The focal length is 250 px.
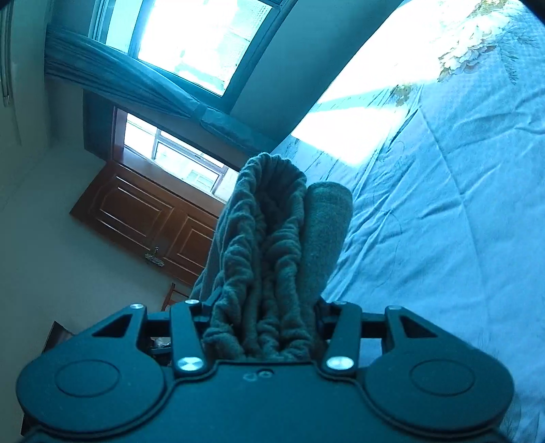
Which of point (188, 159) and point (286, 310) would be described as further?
point (188, 159)

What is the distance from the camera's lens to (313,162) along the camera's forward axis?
606mm

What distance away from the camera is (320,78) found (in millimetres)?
1250

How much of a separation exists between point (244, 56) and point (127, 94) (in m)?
0.92

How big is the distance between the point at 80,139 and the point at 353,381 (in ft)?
10.29

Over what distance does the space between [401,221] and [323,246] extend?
0.17 metres

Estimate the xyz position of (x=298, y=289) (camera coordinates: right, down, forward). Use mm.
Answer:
(13, 24, 105)

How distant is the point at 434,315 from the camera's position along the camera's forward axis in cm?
15.6

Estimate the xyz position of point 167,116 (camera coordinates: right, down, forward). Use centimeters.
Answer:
(-75.6, -88.4, 167.8)

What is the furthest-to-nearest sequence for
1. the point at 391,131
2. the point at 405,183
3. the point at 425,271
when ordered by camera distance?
the point at 391,131 → the point at 405,183 → the point at 425,271

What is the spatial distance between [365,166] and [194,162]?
4254 mm

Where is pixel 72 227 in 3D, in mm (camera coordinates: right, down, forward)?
(-1896, -58, 1942)

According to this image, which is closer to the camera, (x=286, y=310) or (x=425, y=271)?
(x=286, y=310)

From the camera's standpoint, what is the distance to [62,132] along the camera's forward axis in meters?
2.03

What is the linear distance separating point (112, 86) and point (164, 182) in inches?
48.59

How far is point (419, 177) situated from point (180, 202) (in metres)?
2.53

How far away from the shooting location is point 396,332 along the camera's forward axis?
0.222 ft

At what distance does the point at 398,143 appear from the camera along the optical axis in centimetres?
29.8

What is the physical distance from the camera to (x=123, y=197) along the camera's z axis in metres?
2.24

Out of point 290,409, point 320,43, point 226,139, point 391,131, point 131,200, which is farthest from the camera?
point 131,200

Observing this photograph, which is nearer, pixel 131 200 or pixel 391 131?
pixel 391 131

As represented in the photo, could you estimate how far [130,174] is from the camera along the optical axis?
93.04 inches

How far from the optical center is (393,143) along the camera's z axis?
309mm
